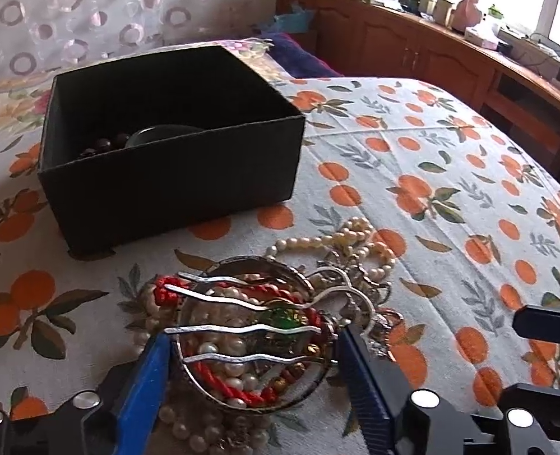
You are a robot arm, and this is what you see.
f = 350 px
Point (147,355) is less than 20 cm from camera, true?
yes
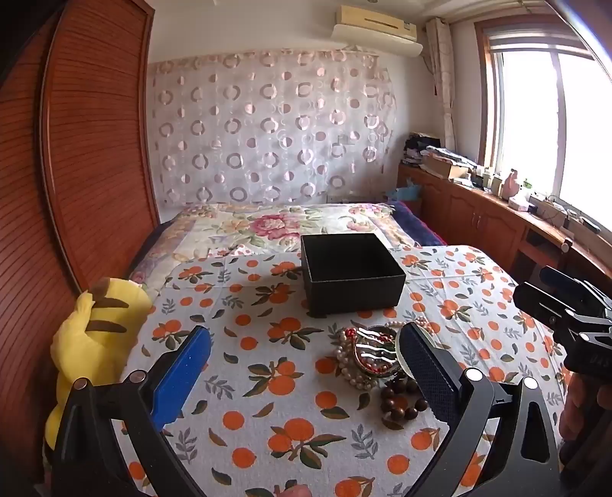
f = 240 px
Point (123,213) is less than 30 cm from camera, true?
no
